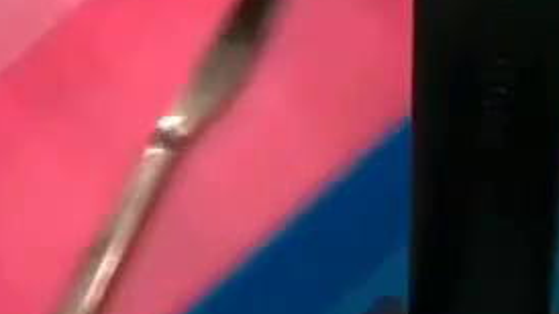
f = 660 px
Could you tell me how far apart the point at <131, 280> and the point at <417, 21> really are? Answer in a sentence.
It comes to 21.5 cm.
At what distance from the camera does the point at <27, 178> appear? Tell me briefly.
Roughly 30.1 cm.
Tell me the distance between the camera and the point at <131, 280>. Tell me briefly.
Approximately 26.8 cm.
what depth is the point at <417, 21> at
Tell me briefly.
Estimated at 7.5 cm.
